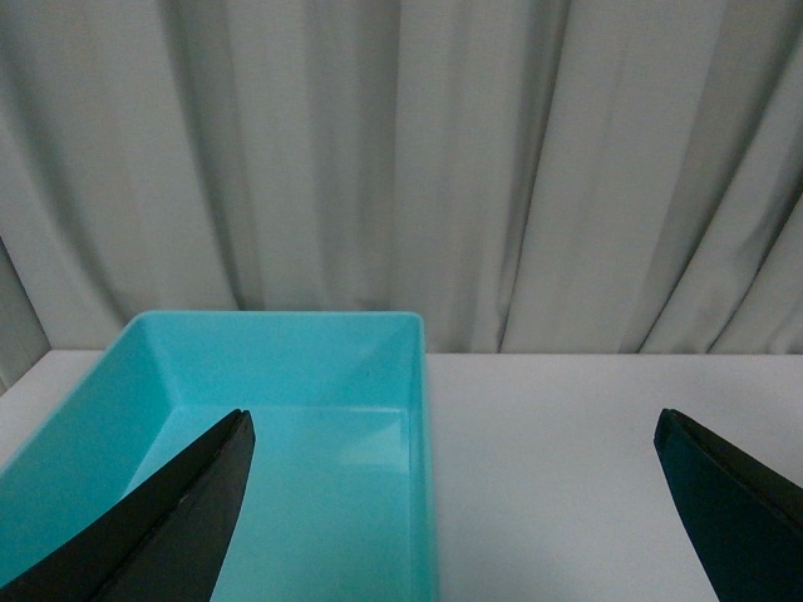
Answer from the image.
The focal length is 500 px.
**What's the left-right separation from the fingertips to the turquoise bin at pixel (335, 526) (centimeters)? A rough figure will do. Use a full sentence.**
The side offset from the fingertips to the turquoise bin at pixel (335, 526) works out to 6 centimeters to the left.

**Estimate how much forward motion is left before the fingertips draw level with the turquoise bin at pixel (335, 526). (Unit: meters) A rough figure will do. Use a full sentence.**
Moving straight along its axis, the tool tip reaches the level of the turquoise bin at pixel (335, 526) after 0.16 meters.

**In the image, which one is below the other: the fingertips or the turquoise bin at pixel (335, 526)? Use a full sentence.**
In the image, the turquoise bin at pixel (335, 526) is below the fingertips.

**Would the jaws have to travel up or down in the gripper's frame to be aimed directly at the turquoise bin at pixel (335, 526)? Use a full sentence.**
To aim directly at the turquoise bin at pixel (335, 526), the end effector must shift, in its own frame, down.

